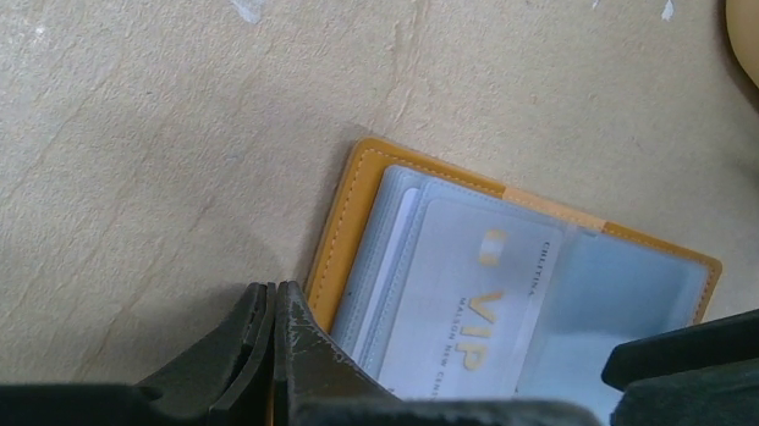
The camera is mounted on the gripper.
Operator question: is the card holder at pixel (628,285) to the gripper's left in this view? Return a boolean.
false

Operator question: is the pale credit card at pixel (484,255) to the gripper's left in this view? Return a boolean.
false

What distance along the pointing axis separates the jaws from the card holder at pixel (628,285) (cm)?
Roughly 2.1 cm ahead of the tips.

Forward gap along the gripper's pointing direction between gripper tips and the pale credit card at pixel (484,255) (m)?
0.013 m forward.

